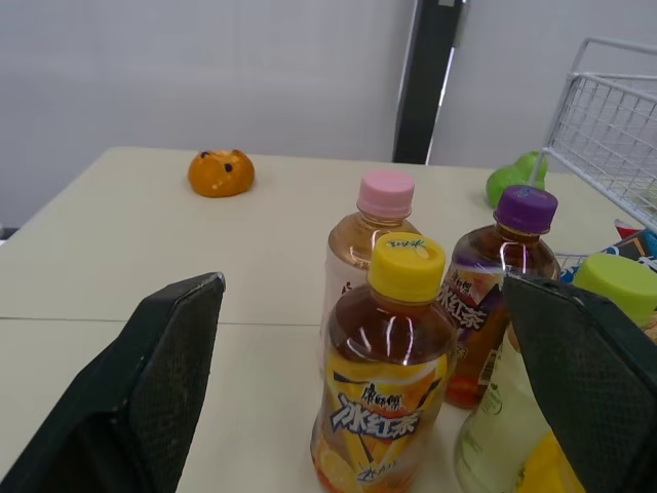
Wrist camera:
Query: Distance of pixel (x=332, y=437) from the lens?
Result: ~194 mm.
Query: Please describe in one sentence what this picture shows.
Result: Two dark gripper fingers frame a pale tabletop holding several bottled drinks with colored caps, with a small orange item, green fruit-like items and a white wire basket also in view.
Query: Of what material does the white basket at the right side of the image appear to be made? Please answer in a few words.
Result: White-coated metal wire
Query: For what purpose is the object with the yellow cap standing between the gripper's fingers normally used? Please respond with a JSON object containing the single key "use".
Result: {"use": "holding a beverage for drinking"}
